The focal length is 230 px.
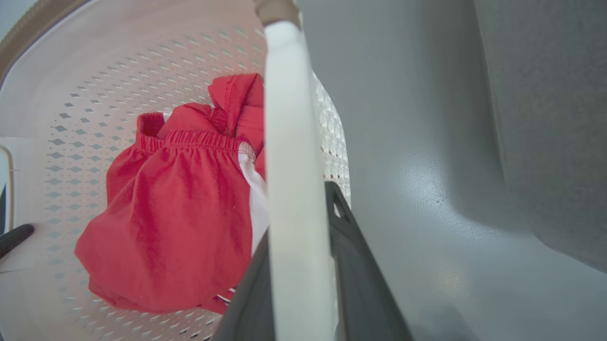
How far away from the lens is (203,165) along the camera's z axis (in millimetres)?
147

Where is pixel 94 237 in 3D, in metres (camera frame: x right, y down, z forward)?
(-0.138, 0.045, 0.148)

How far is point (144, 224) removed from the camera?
0.482 feet

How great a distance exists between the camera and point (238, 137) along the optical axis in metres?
0.16

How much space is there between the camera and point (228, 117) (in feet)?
0.51

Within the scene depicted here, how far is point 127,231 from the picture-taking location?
143 mm

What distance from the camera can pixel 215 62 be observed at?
0.514 feet

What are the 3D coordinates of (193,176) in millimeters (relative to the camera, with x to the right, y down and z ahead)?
(-70, 5, 147)

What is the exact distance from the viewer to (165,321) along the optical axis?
6.90 inches

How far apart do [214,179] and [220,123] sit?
43mm

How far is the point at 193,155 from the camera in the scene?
149mm

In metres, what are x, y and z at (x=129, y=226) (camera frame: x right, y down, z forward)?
(-0.110, 0.036, 0.144)

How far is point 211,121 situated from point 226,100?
22 millimetres

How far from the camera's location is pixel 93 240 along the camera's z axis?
0.15 metres
